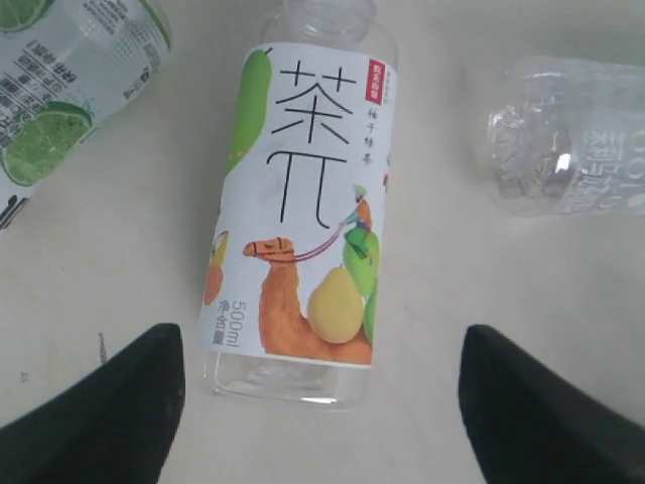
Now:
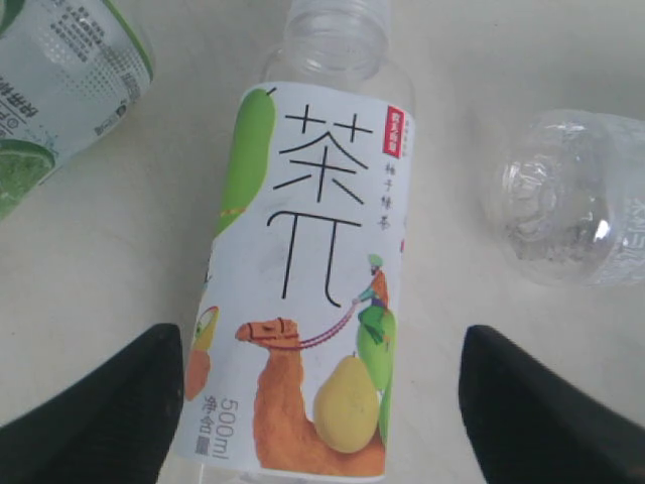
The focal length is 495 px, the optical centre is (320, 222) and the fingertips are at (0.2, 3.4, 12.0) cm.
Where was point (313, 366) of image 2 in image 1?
[307, 275]
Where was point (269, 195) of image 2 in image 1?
[268, 138]
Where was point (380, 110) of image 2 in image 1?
[363, 63]
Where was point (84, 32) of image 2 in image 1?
[110, 9]
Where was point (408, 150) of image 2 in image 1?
[390, 98]
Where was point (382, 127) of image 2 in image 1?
[365, 78]
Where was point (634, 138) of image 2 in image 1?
[594, 78]
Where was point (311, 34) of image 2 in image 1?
[308, 1]
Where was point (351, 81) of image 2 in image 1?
[345, 42]
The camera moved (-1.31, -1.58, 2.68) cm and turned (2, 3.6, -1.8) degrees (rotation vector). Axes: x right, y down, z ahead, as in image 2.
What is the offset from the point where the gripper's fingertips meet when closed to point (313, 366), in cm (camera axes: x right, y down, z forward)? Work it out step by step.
In image 1: (307, 275)
Lens distortion: small
Without the rotation = (307, 275) rotated by (-2, -3.6, 1.8) degrees = (274, 292)
Shift in y = 292 - 366 = -74 px
Pixels from centre = 292 - 222 = 70 px
Depth = (focal length · move down - pixels from centre · move ahead) / shift = (495 · (-1.58) - 70 · 2.68) / (-74) = (-782.1 - 187.6) / (-74) = -969.7 / (-74) = 13.1 cm
Right of the camera = (x - centre x) · depth / focal length = (313 - 320) · 13.1 / 495 = -0.2 cm
Down from the camera = (y - centre y) · depth / focal length = (366 - 222) · 13.1 / 495 = 3.8 cm
Offset = (right, down, depth) - fingertips = (-0.2, 3.8, 13.1) - (0.2, 3.4, 12.0) = (-0.4, 0.4, 1.1) cm
Between the fingers? maybe
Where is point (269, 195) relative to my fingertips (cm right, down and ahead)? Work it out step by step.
In image 1: (268, 138)
Lens distortion: small
Without the rotation = (268, 138) rotated by (-2, -3.6, 1.8) degrees = (239, 153)
Shift in y = 153 - 195 = -42 px
Pixels from centre = 153 - 222 = -69 px
Depth = (focal length · move down - pixels from centre · move ahead) / shift = (495 · (-1.58) - (-69) · 2.68) / (-42) = (-782.1 - (-184.92)) / (-42) = -597.18 / (-42) = 14.2 cm
Right of the camera = (x - centre x) · depth / focal length = (269 - 320) · 14.2 / 495 = -1.5 cm
Down from the camera = (y - centre y) · depth / focal length = (195 - 222) · 14.2 / 495 = -0.8 cm
Offset = (right, down, depth) - fingertips = (-1.5, -0.8, 14.2) - (0.2, 3.4, 12.0) = (-1.7, -4.2, 2.2) cm
Between the fingers? no
